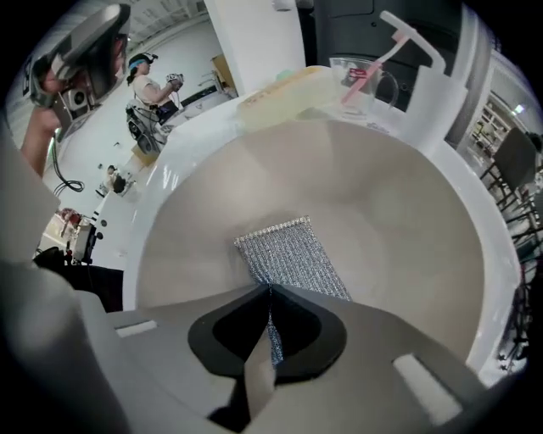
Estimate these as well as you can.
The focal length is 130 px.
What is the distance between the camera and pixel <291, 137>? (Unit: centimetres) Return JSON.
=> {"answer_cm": 14.7}
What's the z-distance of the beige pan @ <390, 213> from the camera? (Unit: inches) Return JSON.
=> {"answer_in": 4.9}
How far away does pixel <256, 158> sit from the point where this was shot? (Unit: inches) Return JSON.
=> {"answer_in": 6.1}
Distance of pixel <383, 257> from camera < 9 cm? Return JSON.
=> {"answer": false}
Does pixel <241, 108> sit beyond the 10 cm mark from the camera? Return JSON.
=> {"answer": true}
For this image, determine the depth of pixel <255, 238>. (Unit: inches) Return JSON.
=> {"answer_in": 5.4}
